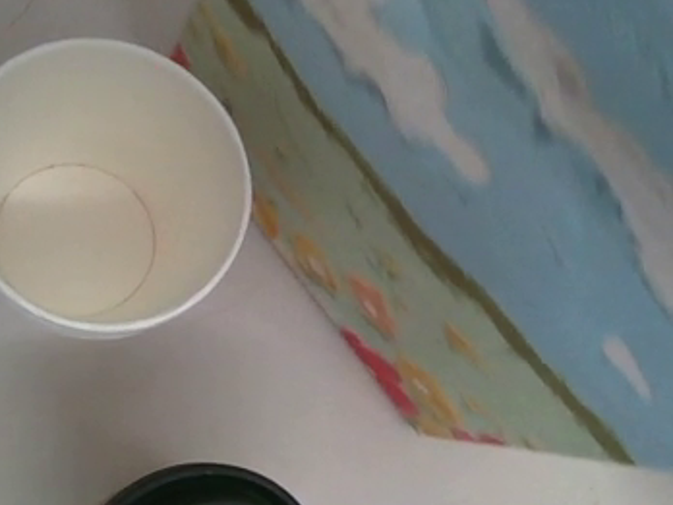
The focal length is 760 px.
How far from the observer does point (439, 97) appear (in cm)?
20.2

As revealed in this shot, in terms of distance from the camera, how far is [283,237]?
351 mm

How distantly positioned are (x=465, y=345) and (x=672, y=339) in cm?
9.3

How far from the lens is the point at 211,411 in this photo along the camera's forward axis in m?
0.34

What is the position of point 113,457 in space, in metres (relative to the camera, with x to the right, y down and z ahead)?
(-0.095, 0.087, 0.317)

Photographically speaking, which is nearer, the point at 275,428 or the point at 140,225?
the point at 140,225

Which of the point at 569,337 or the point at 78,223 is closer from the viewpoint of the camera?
the point at 569,337

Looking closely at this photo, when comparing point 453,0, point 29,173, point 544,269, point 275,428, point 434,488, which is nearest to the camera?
point 453,0

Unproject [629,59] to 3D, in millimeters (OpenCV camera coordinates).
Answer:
(57, -38, 151)

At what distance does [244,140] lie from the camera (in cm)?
31.7

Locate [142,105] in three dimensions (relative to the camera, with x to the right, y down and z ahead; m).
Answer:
(-0.066, -0.050, 0.257)

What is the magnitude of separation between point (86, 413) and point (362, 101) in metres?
0.18

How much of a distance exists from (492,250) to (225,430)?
0.558ft

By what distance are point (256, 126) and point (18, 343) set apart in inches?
5.24

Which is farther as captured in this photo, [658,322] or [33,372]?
[33,372]

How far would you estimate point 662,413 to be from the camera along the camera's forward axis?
0.21 metres

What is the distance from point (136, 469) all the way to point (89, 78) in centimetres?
16.8

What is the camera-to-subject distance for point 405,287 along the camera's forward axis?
0.28 metres

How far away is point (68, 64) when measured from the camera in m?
0.23

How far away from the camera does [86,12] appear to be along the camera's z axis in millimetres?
350

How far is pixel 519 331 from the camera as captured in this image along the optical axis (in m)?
0.24

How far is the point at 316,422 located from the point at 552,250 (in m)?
0.19

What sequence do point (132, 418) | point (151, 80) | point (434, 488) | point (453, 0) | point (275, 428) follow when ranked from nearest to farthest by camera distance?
point (453, 0)
point (151, 80)
point (132, 418)
point (275, 428)
point (434, 488)
